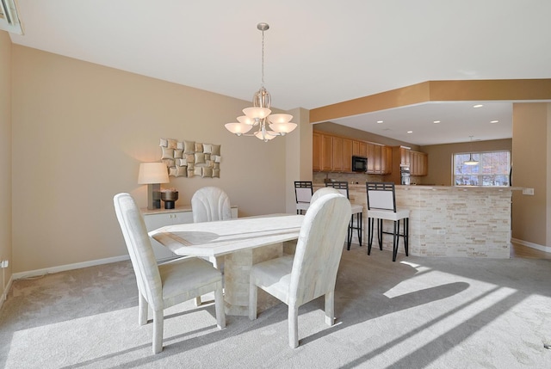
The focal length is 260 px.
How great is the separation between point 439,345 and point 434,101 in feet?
10.8

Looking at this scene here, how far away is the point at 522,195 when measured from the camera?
4668 mm

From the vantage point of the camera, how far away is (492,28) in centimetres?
248

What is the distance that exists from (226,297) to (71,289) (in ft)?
5.38

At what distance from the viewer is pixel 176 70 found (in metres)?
3.50

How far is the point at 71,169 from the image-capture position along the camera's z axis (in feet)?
10.2

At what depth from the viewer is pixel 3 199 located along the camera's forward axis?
2.46 metres

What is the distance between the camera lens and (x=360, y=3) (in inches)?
84.8

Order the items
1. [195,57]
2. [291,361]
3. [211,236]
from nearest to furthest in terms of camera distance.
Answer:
[291,361], [211,236], [195,57]

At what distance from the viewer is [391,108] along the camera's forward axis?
13.9 ft

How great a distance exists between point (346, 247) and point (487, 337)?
242 centimetres

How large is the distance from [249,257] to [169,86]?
301 cm

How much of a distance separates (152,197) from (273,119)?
2.08 meters

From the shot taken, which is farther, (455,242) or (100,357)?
(455,242)

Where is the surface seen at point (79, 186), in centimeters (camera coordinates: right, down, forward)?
(-237, 2, 316)

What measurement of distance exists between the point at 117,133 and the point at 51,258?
165 centimetres

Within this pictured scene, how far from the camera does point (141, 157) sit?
11.9 feet

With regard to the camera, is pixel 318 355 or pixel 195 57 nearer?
pixel 318 355

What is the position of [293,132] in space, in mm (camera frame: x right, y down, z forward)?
(362, -1060, 5355)

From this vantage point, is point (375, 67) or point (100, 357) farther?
point (375, 67)

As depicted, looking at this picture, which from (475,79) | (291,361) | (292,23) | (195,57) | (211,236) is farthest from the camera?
(475,79)

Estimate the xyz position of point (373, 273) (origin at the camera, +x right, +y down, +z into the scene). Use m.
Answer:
(1.13, 1.03, 3.02)

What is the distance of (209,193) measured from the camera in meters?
3.01
